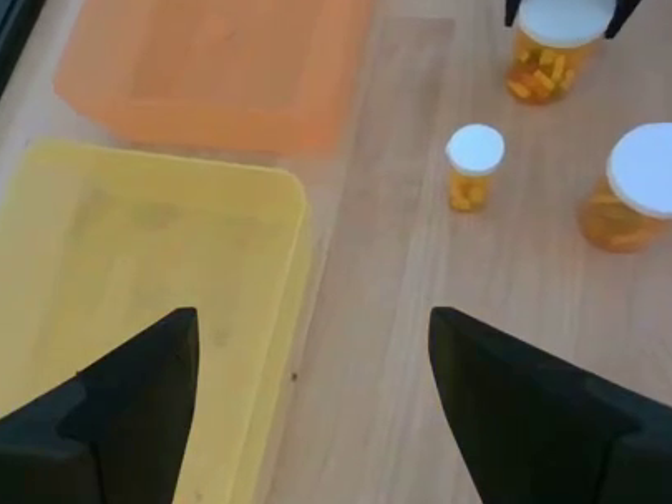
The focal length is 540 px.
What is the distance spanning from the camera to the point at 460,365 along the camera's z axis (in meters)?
0.096

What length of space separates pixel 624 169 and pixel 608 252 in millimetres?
68

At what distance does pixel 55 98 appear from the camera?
399mm

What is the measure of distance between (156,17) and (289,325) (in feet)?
0.900

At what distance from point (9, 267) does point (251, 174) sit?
6.63 inches

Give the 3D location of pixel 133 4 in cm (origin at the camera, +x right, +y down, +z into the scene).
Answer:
(-15.5, -19.0, 39.0)

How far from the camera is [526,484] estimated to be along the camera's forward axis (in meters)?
0.079

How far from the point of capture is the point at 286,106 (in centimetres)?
36.8

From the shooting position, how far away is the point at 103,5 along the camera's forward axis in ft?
1.168

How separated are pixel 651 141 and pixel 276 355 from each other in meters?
0.216

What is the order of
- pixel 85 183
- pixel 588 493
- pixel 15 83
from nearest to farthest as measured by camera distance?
pixel 588 493, pixel 85 183, pixel 15 83

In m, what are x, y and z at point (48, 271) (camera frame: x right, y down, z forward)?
(-0.200, 0.014, 0.352)

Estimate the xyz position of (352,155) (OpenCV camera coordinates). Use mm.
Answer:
(9, -63, 351)

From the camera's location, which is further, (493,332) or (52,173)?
(52,173)

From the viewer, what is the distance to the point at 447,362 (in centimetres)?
10.2

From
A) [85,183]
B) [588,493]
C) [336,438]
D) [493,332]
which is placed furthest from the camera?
[85,183]

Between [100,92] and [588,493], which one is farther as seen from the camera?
[100,92]

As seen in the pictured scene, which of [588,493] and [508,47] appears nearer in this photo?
[588,493]

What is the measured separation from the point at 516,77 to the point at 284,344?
211mm

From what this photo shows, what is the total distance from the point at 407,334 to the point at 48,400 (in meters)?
0.259

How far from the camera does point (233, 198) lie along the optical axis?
1.064ft

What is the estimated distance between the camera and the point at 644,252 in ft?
1.015

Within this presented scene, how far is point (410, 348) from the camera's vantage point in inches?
12.13
